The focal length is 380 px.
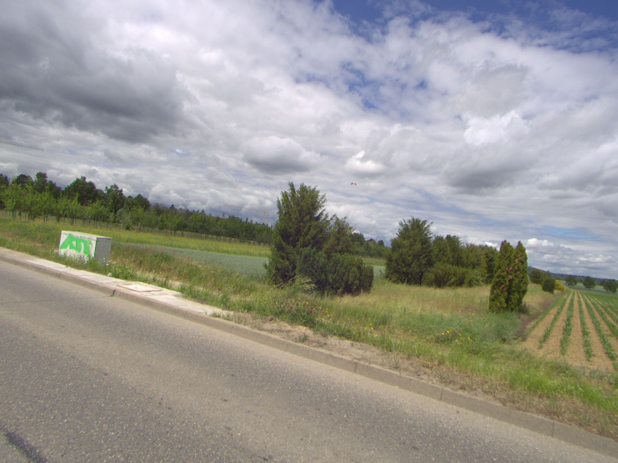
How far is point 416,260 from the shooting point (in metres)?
30.8

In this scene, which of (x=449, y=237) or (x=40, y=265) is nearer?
(x=40, y=265)

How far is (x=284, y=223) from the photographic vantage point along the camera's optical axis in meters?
18.5

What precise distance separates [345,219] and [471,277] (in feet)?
70.5

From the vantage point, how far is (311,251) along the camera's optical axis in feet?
56.7

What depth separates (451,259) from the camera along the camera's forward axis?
39.7m

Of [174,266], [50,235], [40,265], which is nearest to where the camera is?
[40,265]

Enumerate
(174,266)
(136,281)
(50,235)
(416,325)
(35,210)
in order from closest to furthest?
(136,281) → (416,325) → (174,266) → (50,235) → (35,210)

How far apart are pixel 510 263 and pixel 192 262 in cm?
1623

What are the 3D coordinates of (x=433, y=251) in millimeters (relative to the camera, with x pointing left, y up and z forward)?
(-11266, -1736, 34446)

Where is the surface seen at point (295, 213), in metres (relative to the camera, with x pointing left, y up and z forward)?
(0.63, 0.86, 18.74)

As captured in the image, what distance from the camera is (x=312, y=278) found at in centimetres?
1680

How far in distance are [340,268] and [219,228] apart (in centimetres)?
6226

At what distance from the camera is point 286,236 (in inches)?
749

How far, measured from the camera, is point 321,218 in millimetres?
20126

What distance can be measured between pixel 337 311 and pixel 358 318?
766 millimetres

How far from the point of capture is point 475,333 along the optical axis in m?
11.9

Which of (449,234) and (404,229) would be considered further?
(449,234)

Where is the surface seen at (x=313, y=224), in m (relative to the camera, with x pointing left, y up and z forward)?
(-0.22, 0.34, 18.73)

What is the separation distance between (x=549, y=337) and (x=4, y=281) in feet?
67.8

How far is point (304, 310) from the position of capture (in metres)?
14.2

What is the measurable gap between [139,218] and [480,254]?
5337 centimetres

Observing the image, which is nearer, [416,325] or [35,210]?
[416,325]
